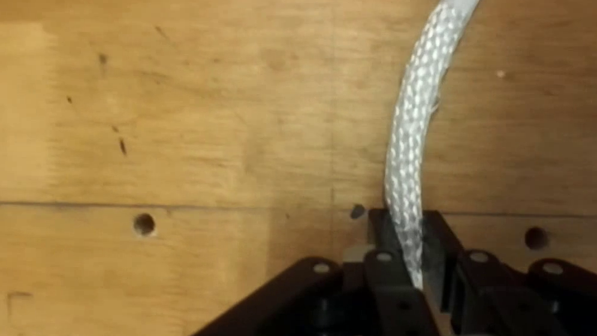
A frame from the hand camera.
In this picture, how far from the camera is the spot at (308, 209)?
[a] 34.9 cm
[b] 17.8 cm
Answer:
[b]
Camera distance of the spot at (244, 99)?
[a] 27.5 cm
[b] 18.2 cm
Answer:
[b]
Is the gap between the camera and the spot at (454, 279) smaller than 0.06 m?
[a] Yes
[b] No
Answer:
[b]
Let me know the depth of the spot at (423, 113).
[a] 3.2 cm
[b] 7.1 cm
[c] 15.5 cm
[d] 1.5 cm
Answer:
[c]
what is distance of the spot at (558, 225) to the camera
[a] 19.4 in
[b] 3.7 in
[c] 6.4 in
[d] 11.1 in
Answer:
[c]
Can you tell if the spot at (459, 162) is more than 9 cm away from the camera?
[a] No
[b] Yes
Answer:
[b]
